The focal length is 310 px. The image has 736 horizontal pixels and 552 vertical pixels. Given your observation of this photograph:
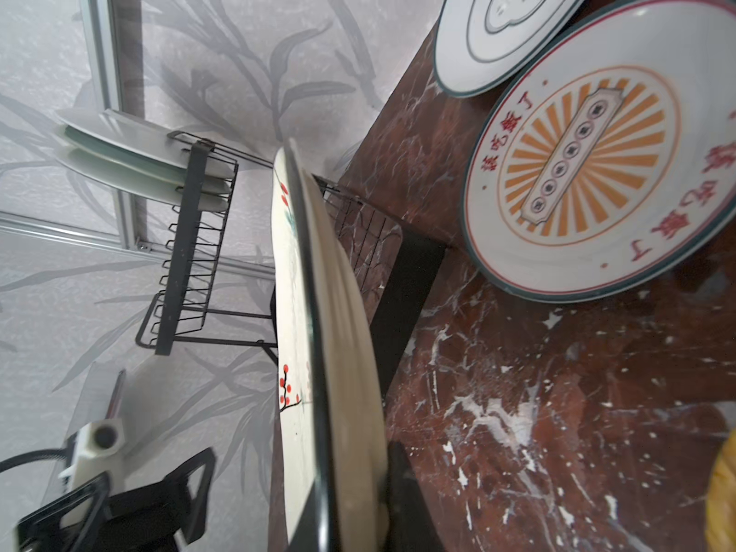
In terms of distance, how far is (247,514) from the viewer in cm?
71.9

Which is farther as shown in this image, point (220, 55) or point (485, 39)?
point (220, 55)

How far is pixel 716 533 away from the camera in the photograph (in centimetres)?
12.9

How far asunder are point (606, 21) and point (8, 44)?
71.3 cm

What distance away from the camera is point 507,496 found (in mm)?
224

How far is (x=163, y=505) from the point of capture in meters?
0.299

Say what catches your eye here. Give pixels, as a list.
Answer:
- cream floral plate [340,311]

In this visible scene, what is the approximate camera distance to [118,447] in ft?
1.032

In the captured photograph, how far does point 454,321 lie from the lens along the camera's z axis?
11.67 inches

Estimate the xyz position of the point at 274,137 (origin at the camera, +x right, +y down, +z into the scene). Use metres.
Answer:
(-0.179, -0.246, 0.591)

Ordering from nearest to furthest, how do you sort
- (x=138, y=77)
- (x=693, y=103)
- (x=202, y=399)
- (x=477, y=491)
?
(x=693, y=103)
(x=477, y=491)
(x=138, y=77)
(x=202, y=399)

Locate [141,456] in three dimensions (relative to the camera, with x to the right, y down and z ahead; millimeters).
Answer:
(-495, 368, 665)

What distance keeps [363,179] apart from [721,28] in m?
0.417

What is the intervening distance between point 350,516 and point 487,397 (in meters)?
0.218

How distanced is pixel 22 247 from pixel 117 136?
0.654 metres

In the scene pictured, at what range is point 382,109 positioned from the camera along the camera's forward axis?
1.815ft

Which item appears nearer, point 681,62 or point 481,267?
point 681,62

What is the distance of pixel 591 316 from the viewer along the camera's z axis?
0.198m
